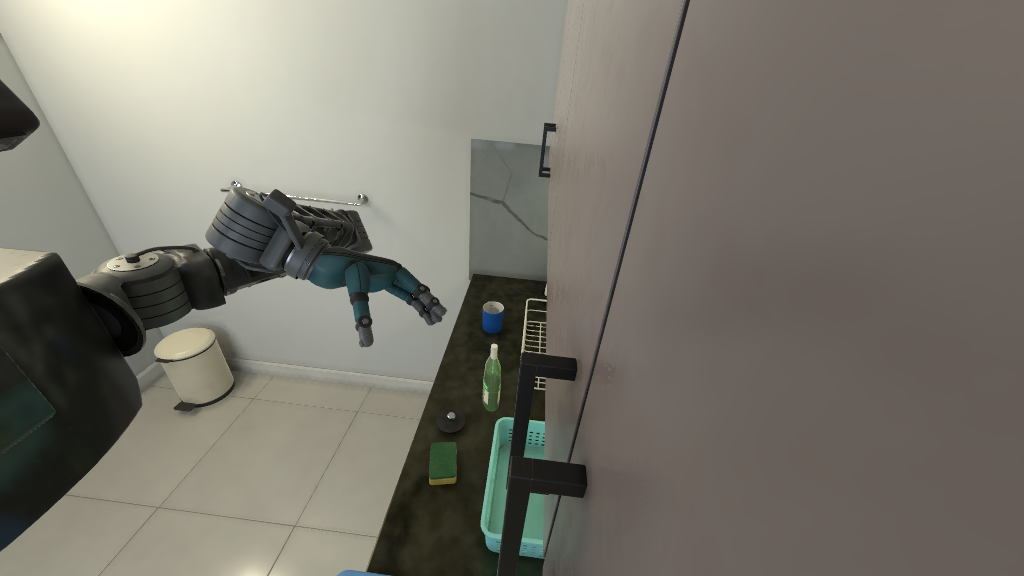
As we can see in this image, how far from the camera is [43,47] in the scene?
142.6 cm

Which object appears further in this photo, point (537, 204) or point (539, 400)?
point (537, 204)

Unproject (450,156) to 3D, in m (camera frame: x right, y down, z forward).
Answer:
(-0.249, -0.532, 1.504)

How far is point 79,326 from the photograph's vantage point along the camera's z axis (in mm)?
489

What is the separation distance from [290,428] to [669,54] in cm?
236.5

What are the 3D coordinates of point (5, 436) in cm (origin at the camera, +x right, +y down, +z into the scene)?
(-51.9, 15.2, 38.1)

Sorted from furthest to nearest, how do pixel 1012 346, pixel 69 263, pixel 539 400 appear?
pixel 69 263
pixel 539 400
pixel 1012 346

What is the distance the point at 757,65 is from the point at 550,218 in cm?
67.2

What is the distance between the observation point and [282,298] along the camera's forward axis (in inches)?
77.30

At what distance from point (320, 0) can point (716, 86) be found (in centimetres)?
167.4

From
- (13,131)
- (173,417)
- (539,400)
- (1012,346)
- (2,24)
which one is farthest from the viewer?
(173,417)

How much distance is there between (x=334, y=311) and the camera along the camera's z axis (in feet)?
6.491

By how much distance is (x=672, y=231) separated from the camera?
0.089 meters

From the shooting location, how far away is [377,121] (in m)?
1.459

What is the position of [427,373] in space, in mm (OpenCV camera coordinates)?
(-490, 496, 2158)

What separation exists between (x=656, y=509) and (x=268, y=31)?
1821 millimetres

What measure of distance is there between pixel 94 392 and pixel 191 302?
0.173m

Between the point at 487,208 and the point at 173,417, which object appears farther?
the point at 173,417

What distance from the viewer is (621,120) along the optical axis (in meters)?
0.162

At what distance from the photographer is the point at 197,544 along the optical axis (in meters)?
1.492

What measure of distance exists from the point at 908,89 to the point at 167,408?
2826mm

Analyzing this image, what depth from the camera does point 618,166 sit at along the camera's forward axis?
0.158m

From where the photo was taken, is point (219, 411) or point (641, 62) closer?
point (641, 62)
